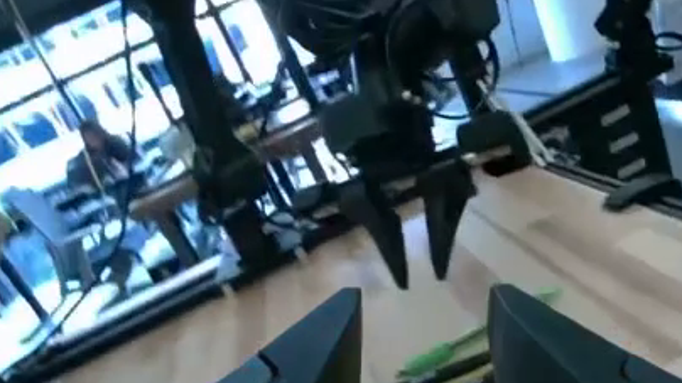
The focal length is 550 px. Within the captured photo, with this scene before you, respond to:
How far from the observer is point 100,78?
3.665 m

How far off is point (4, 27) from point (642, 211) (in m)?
4.209

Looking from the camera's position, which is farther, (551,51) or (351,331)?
(551,51)

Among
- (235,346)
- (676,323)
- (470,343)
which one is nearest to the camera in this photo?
(676,323)

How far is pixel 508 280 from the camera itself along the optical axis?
18.04 inches

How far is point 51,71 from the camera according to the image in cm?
364.9

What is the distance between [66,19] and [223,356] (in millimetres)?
3812

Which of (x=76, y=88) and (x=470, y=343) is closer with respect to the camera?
(x=470, y=343)

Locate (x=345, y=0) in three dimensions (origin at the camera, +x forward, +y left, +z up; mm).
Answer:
(439, -4, 150)

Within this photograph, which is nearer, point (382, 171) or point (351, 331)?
point (351, 331)

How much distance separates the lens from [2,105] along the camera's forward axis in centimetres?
360.2

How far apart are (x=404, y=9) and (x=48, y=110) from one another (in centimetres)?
372.9

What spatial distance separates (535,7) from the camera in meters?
3.591

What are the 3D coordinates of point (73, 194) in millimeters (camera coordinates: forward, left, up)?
(3498, 1648, -26)

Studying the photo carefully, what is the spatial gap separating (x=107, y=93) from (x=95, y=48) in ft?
0.967

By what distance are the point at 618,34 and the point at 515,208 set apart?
0.362 m

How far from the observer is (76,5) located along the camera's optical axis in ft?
12.385

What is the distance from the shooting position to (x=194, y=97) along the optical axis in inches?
26.20

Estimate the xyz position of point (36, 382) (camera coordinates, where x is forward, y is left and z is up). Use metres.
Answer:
(0.743, 0.406, -0.256)

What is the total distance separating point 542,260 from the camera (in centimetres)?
46.3

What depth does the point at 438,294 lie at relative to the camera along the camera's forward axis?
1.612 feet

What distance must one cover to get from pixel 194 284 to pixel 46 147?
3276 mm

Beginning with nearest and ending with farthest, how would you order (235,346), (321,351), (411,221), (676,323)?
(321,351) < (676,323) < (235,346) < (411,221)
